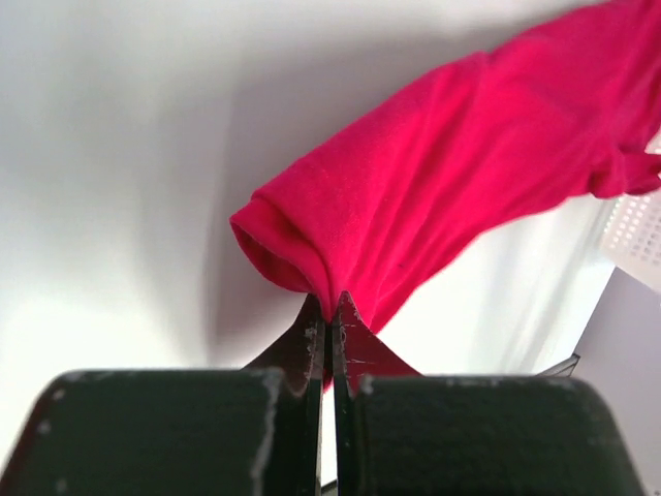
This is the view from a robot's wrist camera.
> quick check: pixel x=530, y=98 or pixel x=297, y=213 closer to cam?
pixel x=297, y=213
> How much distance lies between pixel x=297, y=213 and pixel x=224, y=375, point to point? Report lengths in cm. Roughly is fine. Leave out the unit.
12
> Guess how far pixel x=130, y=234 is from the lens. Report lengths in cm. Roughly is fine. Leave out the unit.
17
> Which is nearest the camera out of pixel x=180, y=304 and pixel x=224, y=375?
pixel x=224, y=375
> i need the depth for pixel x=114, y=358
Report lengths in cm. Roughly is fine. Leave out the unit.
18
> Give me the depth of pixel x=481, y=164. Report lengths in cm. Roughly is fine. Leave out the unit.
25
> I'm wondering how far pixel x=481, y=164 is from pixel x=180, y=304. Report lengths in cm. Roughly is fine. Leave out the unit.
19
